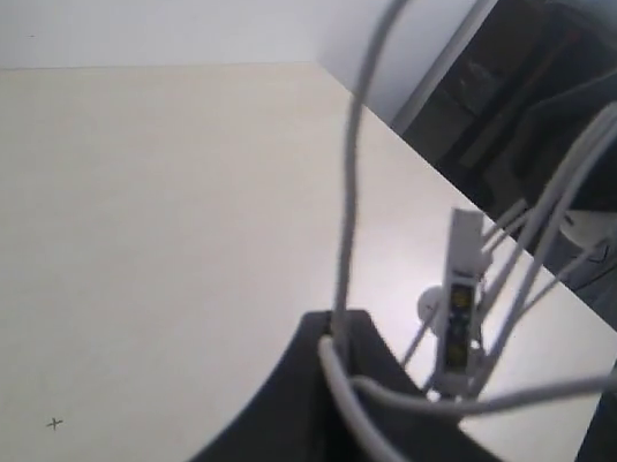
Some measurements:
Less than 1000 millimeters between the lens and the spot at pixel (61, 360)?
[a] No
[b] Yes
b
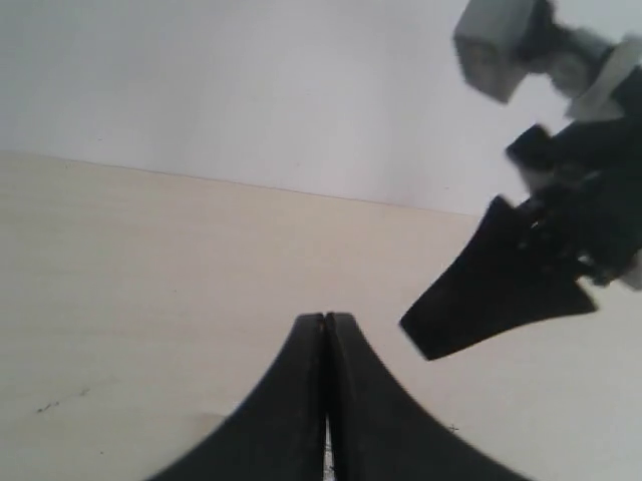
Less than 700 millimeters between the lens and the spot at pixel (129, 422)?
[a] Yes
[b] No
a
